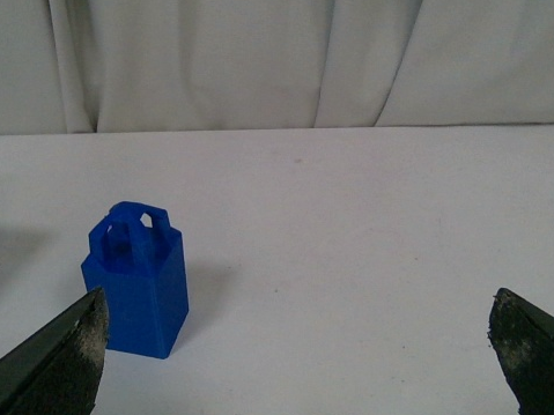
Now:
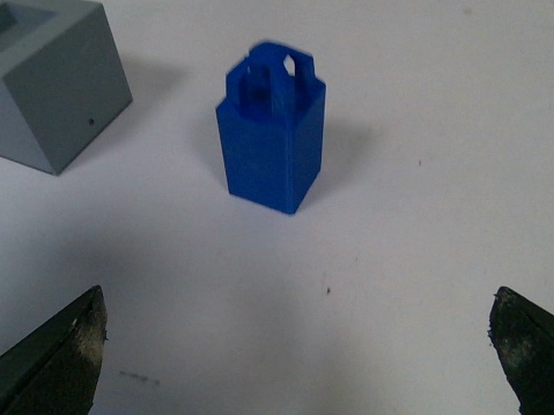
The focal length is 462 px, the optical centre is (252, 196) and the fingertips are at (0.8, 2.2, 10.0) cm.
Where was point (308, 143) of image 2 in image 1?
[172, 287]
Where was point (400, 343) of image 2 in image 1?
out of view
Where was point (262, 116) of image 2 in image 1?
[126, 267]
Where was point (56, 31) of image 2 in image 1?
out of view
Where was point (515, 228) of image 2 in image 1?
[361, 334]
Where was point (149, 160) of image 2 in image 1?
[13, 326]
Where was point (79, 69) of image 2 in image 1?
out of view
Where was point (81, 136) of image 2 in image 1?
out of view
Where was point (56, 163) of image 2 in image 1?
out of view
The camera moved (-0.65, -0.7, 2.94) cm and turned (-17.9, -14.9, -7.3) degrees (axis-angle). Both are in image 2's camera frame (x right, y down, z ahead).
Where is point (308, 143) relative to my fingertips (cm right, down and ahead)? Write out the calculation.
In image 1: (172, 287)
Lens distortion: small
With the camera's turn undone = (172, 287) rotated by (17.9, 14.9, 7.3) degrees = (292, 138)
Parallax in x = 292 - 308 = -16 px
Pixels from centre = 292 - 252 = 40 px
Depth = (focal length * move right - pixels from centre * move ahead) / parallax = (462 * (-0.65) - 40 * 2.94) / (-16) = (-300.3 - 117.6) / (-16) = -417.9 / (-16) = 26.1 cm
Right of the camera = (x - centre x) * depth / focal length = (308 - 252) * 26.1 / 462 = 3.2 cm
Down from the camera = (y - centre y) * depth / focal length = (143 - 196) * 26.1 / 462 = -3.0 cm
Offset = (right, down, depth) - fingertips = (3.2, -3.0, 26.1) - (0.8, 2.2, 10.0) = (2.4, -5.2, 16.1) cm
Between the fingers? no
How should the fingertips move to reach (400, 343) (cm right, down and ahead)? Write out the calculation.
In image 1: out of view, so can't triangulate
Estimated depth ≈ 22.3 cm
Right of the camera = (x - centre x) * depth / focal length = (400 - 252) * 22.3 / 462 = 7.1 cm
Down from the camera = (y - centre y) * depth / focal length = (343 - 196) * 22.3 / 462 = 7.1 cm
Offset = (right, down, depth) - fingertips = (7.1, 7.1, 22.3) - (0.8, 2.2, 10.0) = (6.3, 4.9, 12.3) cm
Between the fingers? no
